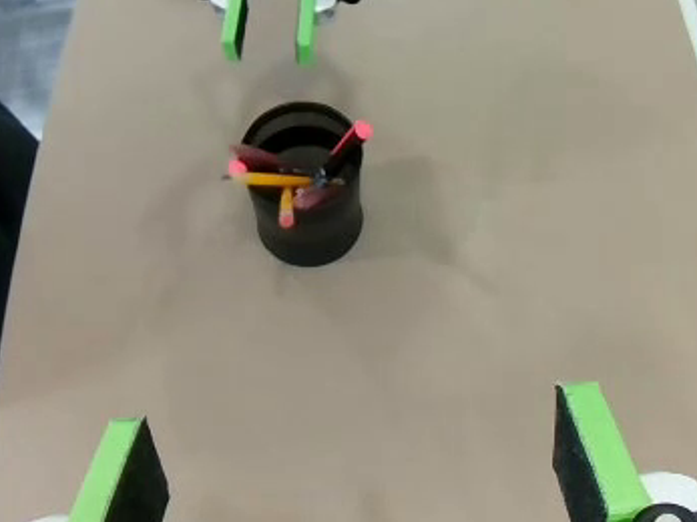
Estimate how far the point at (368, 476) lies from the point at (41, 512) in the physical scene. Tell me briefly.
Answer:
About 24.2 cm apart.
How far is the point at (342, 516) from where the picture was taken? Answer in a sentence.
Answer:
I'd estimate 48.4 cm.
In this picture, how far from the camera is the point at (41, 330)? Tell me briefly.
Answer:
Depth: 53.7 cm.
